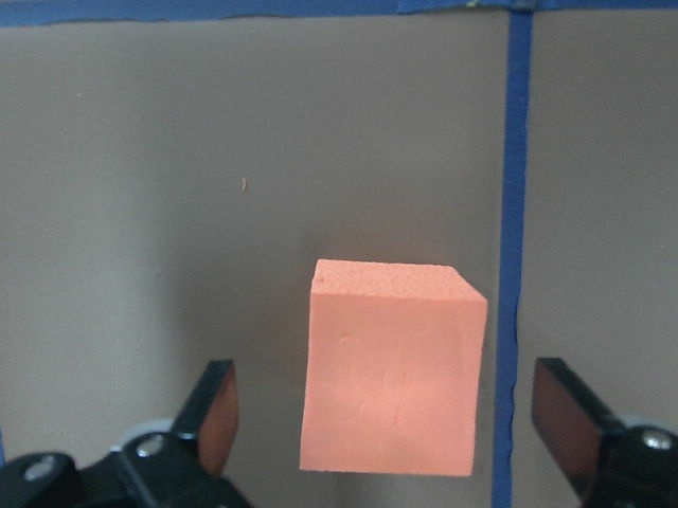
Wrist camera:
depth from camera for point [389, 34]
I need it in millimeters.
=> 201
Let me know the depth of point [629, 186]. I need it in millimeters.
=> 210
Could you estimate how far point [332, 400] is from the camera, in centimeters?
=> 16
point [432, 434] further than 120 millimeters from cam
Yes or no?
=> Yes
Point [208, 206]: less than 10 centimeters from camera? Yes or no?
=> No
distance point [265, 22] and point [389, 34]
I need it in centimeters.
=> 5
